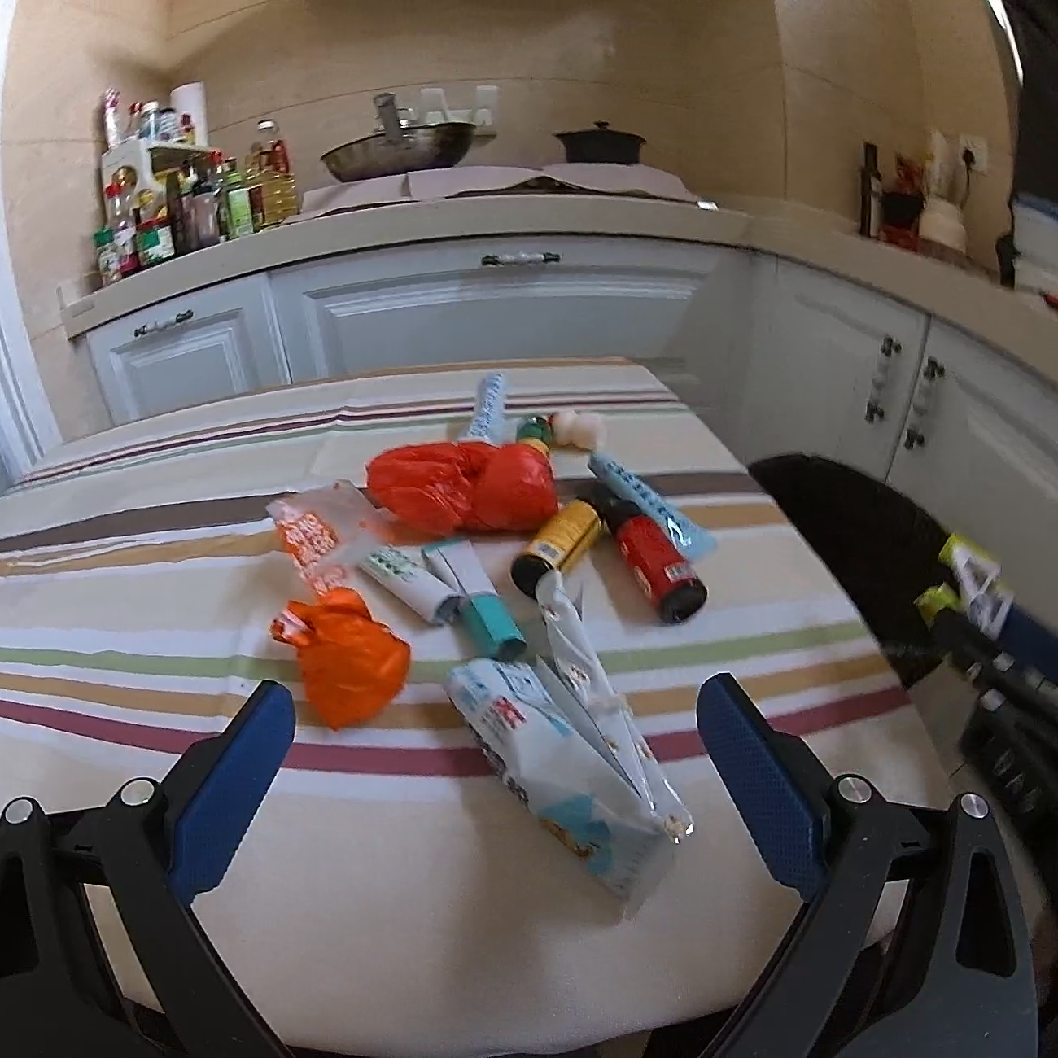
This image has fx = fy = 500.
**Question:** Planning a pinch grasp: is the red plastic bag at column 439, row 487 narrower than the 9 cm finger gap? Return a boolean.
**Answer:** true

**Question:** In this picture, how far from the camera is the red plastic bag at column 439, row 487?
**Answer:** about 25.0 cm

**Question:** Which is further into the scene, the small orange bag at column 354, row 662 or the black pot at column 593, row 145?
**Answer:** the black pot

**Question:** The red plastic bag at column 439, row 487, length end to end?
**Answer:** about 9.4 cm

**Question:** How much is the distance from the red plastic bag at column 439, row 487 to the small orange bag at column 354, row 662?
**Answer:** about 11.5 cm

